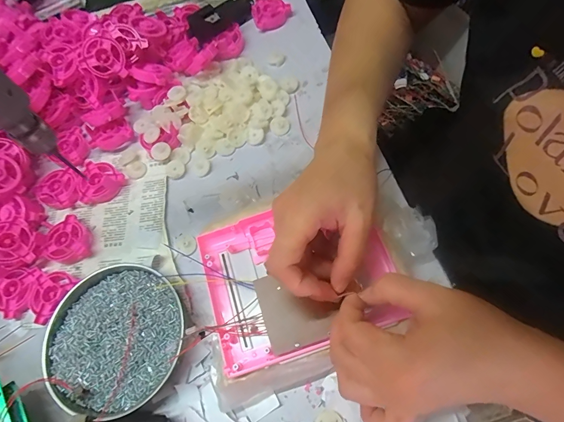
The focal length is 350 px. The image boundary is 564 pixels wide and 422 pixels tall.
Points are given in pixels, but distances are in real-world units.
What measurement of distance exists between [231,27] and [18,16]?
10.81 inches

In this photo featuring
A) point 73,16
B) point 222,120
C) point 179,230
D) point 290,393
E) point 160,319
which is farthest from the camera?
point 73,16

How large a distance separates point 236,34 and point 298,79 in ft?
0.393

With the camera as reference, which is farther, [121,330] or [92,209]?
[92,209]

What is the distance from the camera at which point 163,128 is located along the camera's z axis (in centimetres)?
42.0

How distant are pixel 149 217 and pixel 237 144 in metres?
0.134

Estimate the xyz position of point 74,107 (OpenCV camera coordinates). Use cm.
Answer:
(-26.3, -13.1, 44.7)

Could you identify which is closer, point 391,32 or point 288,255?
point 288,255

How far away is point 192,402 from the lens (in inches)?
11.91

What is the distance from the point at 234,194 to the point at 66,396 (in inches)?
9.76

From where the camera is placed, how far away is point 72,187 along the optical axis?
0.409m

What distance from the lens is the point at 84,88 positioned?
17.57 inches

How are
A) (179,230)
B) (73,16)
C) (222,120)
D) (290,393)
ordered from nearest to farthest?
(290,393), (179,230), (222,120), (73,16)

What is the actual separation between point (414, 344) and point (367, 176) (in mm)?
120

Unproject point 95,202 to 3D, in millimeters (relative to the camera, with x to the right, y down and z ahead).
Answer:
(-218, -9, 405)

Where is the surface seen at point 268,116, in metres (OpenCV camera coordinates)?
(-0.016, -0.114, 0.424)

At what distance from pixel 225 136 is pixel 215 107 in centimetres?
3.5

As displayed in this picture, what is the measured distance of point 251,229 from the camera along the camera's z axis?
332mm

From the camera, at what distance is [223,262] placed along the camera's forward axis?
1.069 ft

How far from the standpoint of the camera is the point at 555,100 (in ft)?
0.697

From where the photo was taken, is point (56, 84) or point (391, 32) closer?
point (391, 32)

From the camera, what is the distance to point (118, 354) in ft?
1.045

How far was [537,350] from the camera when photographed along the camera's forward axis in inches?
7.57
